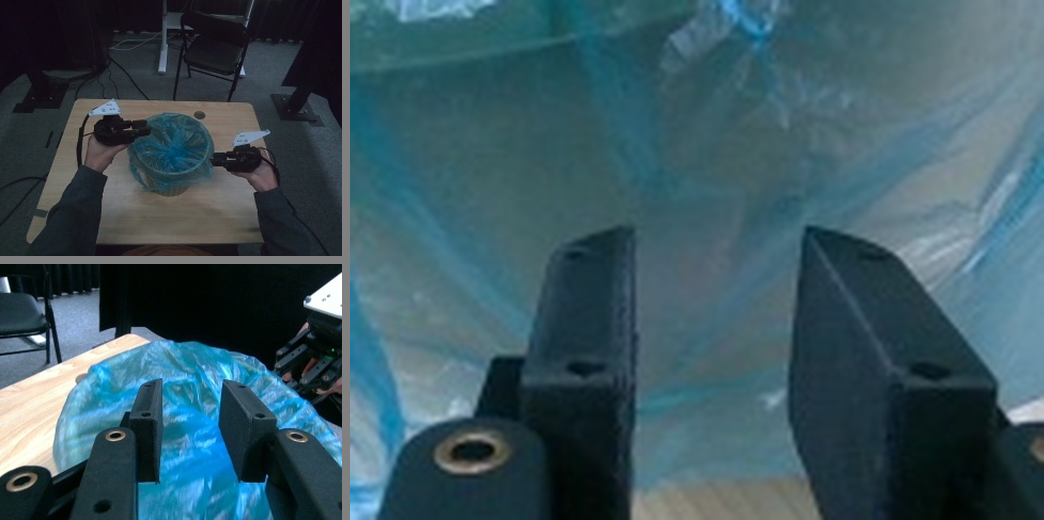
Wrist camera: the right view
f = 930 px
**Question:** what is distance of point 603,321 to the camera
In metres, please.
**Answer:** 0.084 m

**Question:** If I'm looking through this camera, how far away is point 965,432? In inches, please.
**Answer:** 3.0 in

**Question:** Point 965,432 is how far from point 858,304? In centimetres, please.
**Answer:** 1.7 cm

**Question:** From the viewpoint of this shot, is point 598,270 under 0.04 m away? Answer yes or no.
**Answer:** no

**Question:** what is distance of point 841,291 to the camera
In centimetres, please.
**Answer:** 9.3 cm

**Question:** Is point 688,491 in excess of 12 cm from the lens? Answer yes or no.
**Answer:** yes

